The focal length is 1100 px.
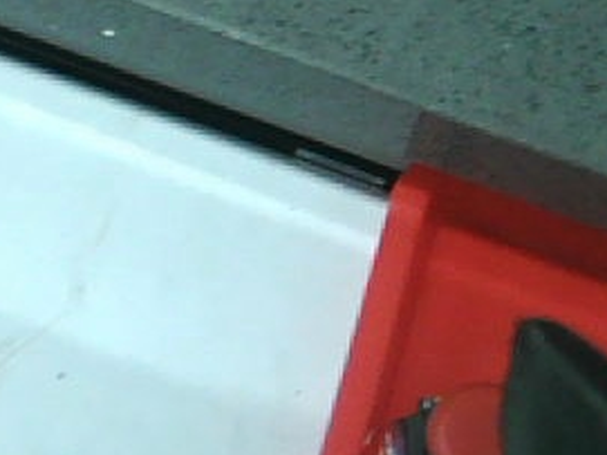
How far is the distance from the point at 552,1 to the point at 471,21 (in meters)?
0.032

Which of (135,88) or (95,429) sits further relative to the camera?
(135,88)

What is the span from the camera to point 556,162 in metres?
0.382

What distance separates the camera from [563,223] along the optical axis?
43.2cm

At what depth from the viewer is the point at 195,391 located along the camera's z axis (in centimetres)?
42.1

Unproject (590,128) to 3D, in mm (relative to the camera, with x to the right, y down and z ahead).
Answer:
(95, -34, 384)

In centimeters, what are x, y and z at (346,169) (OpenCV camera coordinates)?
(1.8, -2.4, 46.7)

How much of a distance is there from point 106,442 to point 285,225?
11.2cm

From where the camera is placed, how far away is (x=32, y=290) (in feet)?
1.384

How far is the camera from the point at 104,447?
406mm

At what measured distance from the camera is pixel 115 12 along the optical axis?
0.379 metres

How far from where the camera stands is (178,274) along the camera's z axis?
0.436m

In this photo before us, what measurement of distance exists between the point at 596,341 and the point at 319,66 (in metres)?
0.167

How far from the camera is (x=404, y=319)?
1.404 feet

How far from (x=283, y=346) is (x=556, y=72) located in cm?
14.4

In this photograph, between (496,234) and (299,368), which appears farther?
(496,234)

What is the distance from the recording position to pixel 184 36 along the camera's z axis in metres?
0.380

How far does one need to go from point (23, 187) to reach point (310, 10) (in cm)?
14.1

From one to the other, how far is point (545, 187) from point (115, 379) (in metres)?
0.170

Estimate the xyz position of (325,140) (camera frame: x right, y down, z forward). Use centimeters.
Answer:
(0.9, -3.6, 45.6)

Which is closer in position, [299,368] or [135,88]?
[299,368]
